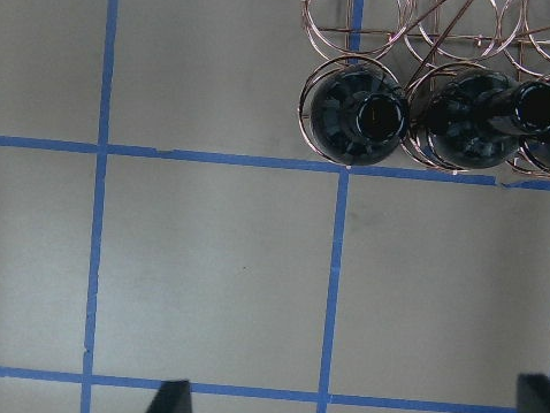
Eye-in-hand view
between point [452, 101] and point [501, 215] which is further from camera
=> It's point [501, 215].
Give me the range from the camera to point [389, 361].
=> Roughly 22 inches.
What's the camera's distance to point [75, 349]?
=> Point [75, 349] sits about 22 inches away.
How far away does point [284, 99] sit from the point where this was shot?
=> Estimated at 21 inches.
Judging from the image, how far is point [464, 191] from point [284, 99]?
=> I get 8 inches.
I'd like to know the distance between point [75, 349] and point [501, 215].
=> About 18 inches apart.
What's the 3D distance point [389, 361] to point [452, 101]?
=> The distance is about 12 inches.
